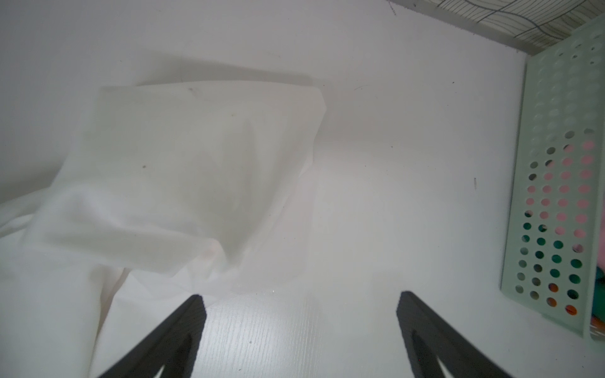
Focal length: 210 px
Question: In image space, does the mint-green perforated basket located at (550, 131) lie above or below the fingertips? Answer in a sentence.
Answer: In the picture, the mint-green perforated basket located at (550, 131) is above the fingertips.

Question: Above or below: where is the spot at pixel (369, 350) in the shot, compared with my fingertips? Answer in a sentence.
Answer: In the shot, the spot at pixel (369, 350) is below the fingertips.

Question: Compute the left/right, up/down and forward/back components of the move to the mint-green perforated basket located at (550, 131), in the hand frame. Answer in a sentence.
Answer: To bring the fingertips to the mint-green perforated basket located at (550, 131), the gripper must move 12.0 in to the right, 1.1 in up and 7.9 in forward.

